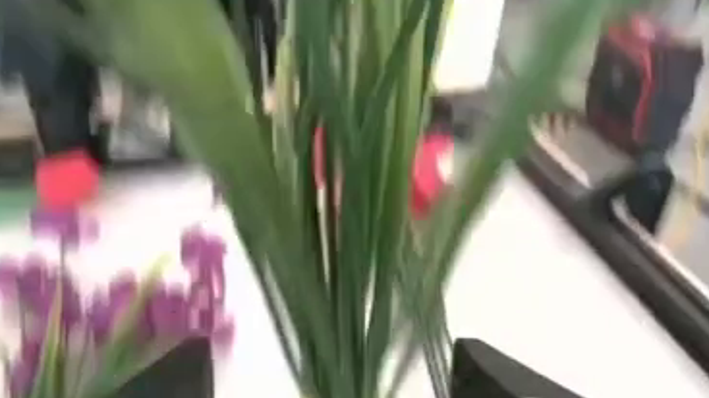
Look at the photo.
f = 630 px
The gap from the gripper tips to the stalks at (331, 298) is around 1.3 centimeters.
